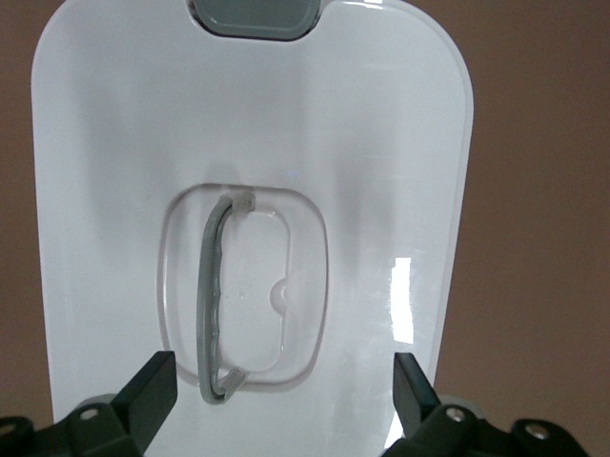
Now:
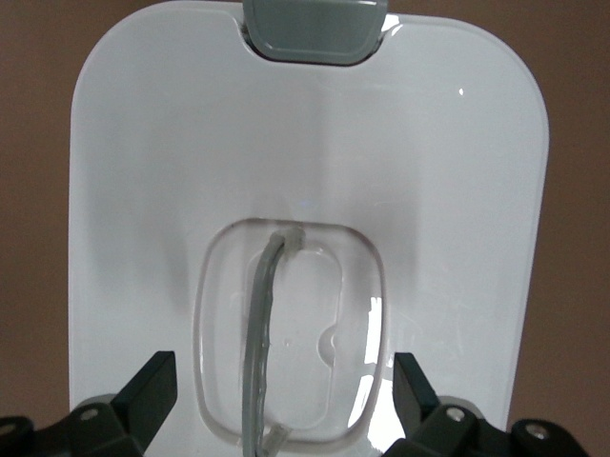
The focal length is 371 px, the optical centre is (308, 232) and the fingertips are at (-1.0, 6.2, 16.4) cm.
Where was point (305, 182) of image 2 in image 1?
[253, 150]
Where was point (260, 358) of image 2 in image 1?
[212, 306]
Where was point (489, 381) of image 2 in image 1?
[420, 325]
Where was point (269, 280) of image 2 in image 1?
[216, 237]
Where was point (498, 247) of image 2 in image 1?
[427, 209]
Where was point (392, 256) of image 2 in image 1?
[334, 219]
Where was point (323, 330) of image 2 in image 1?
[274, 284]
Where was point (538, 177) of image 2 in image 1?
[462, 146]
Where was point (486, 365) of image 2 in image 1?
[417, 311]
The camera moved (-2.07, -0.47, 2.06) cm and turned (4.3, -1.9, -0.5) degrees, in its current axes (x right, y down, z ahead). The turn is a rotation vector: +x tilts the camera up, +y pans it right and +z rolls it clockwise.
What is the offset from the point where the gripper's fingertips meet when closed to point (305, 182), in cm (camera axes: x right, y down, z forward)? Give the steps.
In image 1: (253, 150)
Lens distortion: small
Without the rotation = (253, 150) rotated by (-4.3, 1.9, 0.5) degrees = (267, 179)
Disparity in x = 267 - 305 = -38 px
Pixels from centre = 267 - 308 = -41 px
Depth = (focal length × move right - pixels from centre × move ahead) / disparity = (371 × (-2.07) - (-41) × 2.06) / (-38) = (-767.97 - (-84.46)) / (-38) = -683.51 / (-38) = 18.0 cm
Right of the camera = (x - centre x) × depth / focal length = (305 - 308) × 18.0 / 371 = -0.1 cm
Down from the camera = (y - centre y) × depth / focal length = (182 - 232) × 18.0 / 371 = -2.4 cm
Offset = (right, down, depth) - fingertips = (-0.1, -2.4, 18.0) - (-1.0, 6.2, 16.4) = (0.9, -8.6, 1.6) cm
Would closing now pinch that exact spot? no
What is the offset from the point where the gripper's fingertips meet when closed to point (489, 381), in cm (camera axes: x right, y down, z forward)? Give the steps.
In image 1: (420, 325)
Lens distortion: small
Without the rotation = (420, 325) rotated by (-4.3, 1.9, 0.5) degrees = (435, 357)
Disparity in x = 435 - 489 = -54 px
Pixels from centre = 435 - 308 = 127 px
Depth = (focal length × move right - pixels from centre × move ahead) / disparity = (371 × (-2.07) - 127 × 2.06) / (-54) = (-767.97 - 261.62) / (-54) = -1029.59 / (-54) = 19.1 cm
Right of the camera ≈ 9.5 cm
Down from the camera ≈ 7.8 cm
Offset = (right, down, depth) - fingertips = (9.5, 7.8, 19.1) - (-1.0, 6.2, 16.4) = (10.5, 1.6, 2.7) cm
Would closing now pinch that exact spot? no
